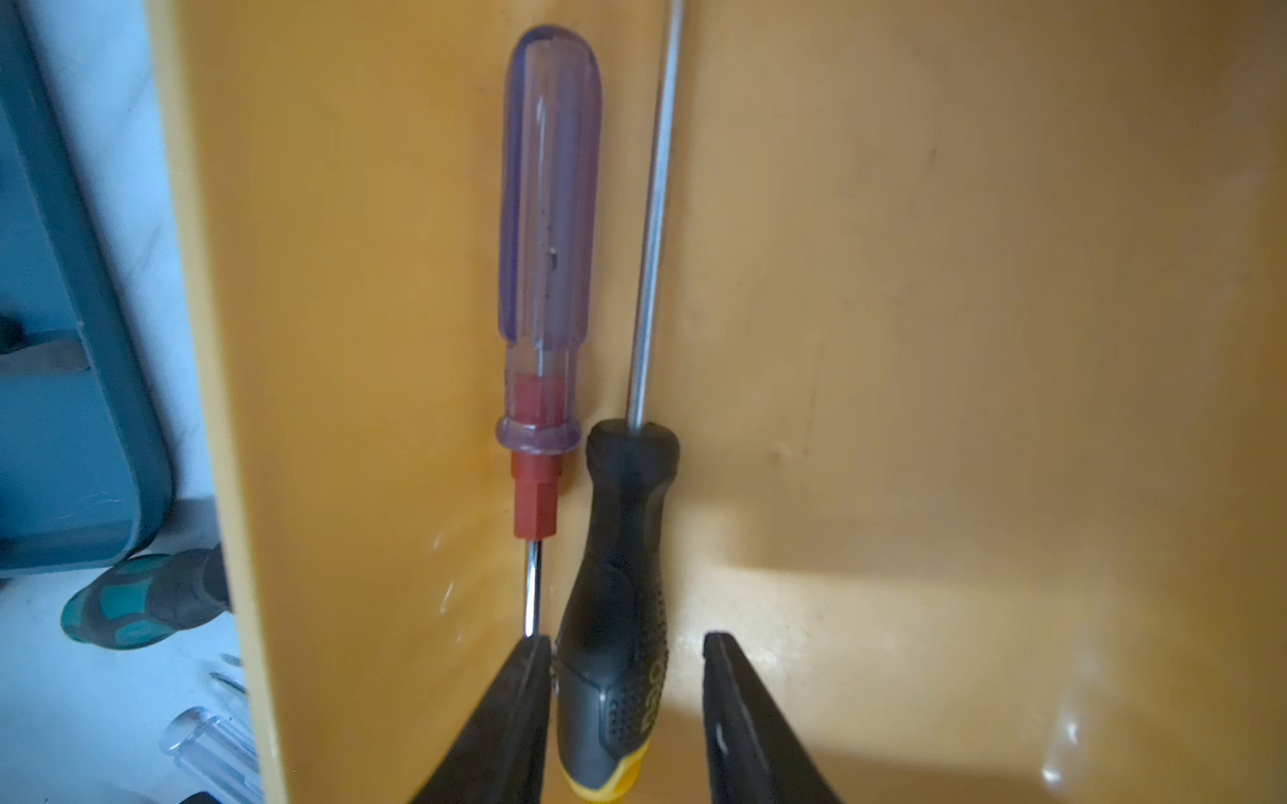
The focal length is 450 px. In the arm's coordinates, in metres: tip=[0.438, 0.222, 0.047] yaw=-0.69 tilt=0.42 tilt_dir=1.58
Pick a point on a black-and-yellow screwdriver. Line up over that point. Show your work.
Black-and-yellow screwdriver: pixel (627, 558)
Where the gripper would land: (631, 649)
Offset right in the image: about -0.002 m
Offset up in the image: about 0.019 m
Image right, in the arm's axes = (cos(yaw), sin(yaw)) = (cos(-0.69), sin(-0.69)) = (0.771, -0.637)
Image up, in the arm's axes = (-sin(yaw), cos(yaw)) = (0.637, 0.771)
Move = offset right * image right + offset up * image up = -0.002 * (0.771, -0.637) + 0.019 * (0.637, 0.771) = (0.011, 0.016) m
New position = tip + move = (0.438, 0.222) + (0.011, 0.016) = (0.449, 0.238) m
Length of the move = sqrt(0.011^2 + 0.016^2) = 0.019 m
Already lined up (within 0.02 m)? 0.019 < 0.02, so yes
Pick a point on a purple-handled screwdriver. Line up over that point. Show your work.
Purple-handled screwdriver: pixel (550, 208)
Where the gripper would land: (631, 649)
Offset right in the image: about -0.019 m
Offset up in the image: about 0.088 m
Image right, in the arm's axes = (cos(yaw), sin(yaw)) = (cos(-0.69), sin(-0.69)) = (0.771, -0.637)
Image up, in the arm's axes = (-sin(yaw), cos(yaw)) = (0.637, 0.771)
Move = offset right * image right + offset up * image up = -0.019 * (0.771, -0.637) + 0.088 * (0.637, 0.771) = (0.041, 0.080) m
New position = tip + move = (0.438, 0.222) + (0.041, 0.080) = (0.479, 0.302) m
Length of the move = sqrt(0.041^2 + 0.080^2) = 0.090 m
Already lined up (within 0.02 m)? 0.090 >= 0.02, so no
